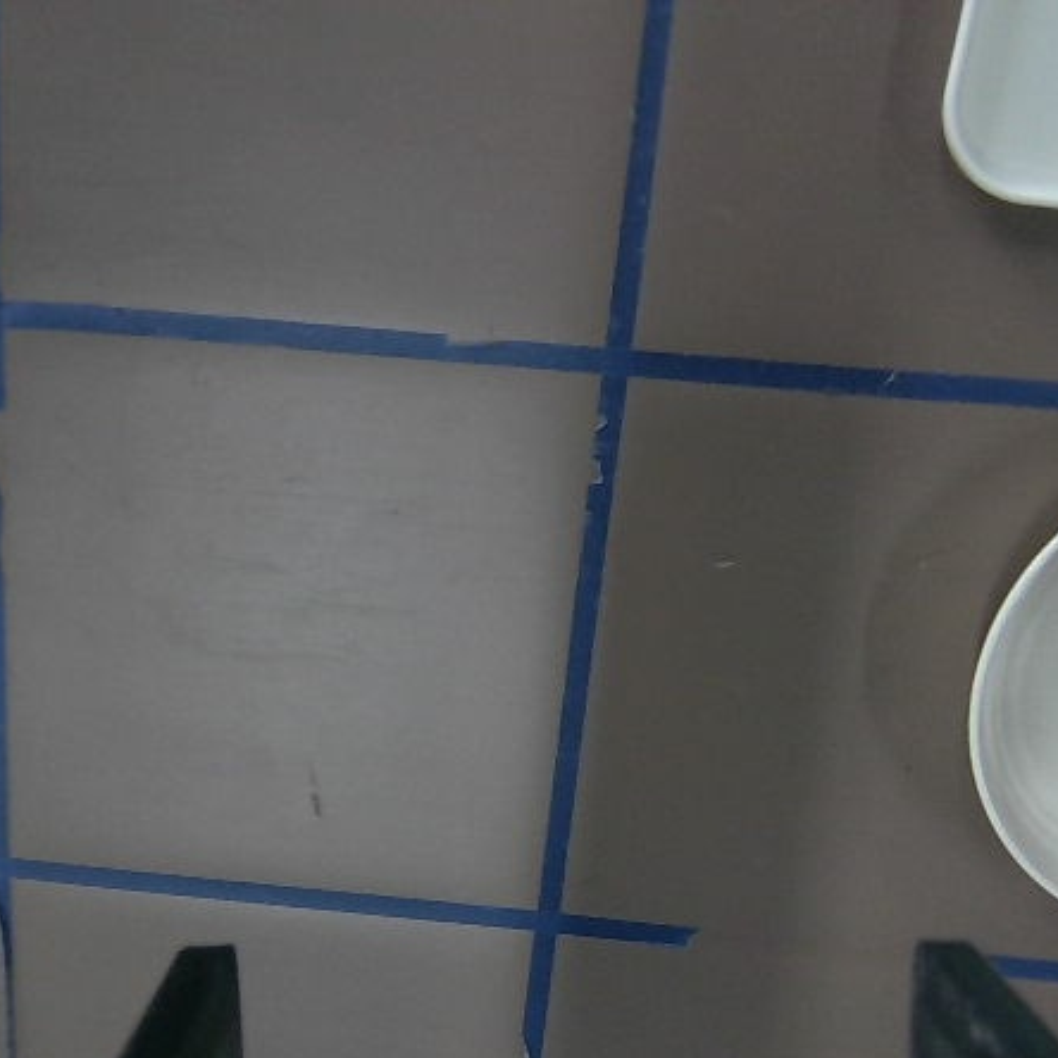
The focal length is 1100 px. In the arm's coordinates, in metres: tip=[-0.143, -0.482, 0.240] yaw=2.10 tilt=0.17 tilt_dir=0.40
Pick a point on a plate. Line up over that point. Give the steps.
Plate: at (1049, 756)
Spot straight below the gripper: (528, 546)
Gap right in the image ≈ 0.195 m
Gap up in the image ≈ -0.080 m
Image right, in the arm's axes = (cos(yaw), sin(yaw)) = (cos(2.10), sin(2.10)) = (-0.505, 0.863)
Image up, in the arm's axes = (-sin(yaw), cos(yaw)) = (-0.863, -0.505)
Move = gap right × image right + gap up × image up = 0.195 × (-0.505, 0.863) + (-0.080) × (-0.863, -0.505) = (-0.029, 0.209) m
Goal = tip + move = (-0.143, -0.482) + (-0.029, 0.209) = (-0.172, -0.273) m
Length of the move = √((-0.029)² + 0.209²) = 0.211 m
Already lined up (within 0.02 m)? 0.211 ≥ 0.02, so no
